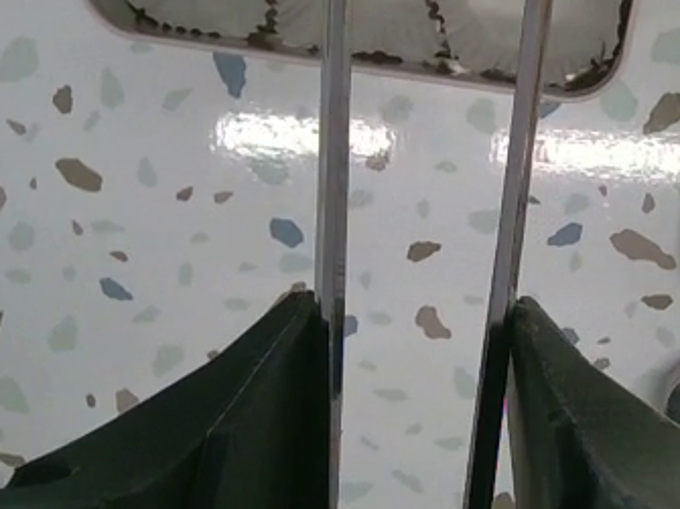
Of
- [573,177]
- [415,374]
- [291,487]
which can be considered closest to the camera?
[291,487]

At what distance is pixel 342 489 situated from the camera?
16.01 inches

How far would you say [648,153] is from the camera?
0.307 meters

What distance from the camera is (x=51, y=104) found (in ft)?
1.137

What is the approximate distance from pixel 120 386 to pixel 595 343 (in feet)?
0.738

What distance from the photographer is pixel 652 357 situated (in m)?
0.345

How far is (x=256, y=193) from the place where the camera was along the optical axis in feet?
1.139

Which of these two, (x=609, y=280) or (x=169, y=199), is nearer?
(x=609, y=280)

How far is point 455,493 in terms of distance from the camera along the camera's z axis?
396mm

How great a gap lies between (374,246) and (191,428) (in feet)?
0.852

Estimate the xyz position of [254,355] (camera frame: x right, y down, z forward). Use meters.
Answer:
(-0.011, 0.014, 0.114)

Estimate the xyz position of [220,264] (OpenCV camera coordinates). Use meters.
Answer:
(-0.052, 0.004, 0.365)

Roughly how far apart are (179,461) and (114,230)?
0.989ft

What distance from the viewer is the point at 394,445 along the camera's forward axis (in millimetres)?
390

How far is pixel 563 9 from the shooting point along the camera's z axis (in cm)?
28.2

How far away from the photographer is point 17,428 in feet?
1.393

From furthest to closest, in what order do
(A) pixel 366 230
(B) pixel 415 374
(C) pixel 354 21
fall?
(B) pixel 415 374 → (A) pixel 366 230 → (C) pixel 354 21

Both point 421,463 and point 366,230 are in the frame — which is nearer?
point 366,230

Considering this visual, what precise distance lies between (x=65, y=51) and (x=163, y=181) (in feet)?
0.215

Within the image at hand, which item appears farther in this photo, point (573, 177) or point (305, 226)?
point (305, 226)

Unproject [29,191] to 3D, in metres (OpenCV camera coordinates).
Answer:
(-0.134, -0.029, 0.366)

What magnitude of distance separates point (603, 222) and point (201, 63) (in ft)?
0.586

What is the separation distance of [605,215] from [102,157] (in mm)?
216
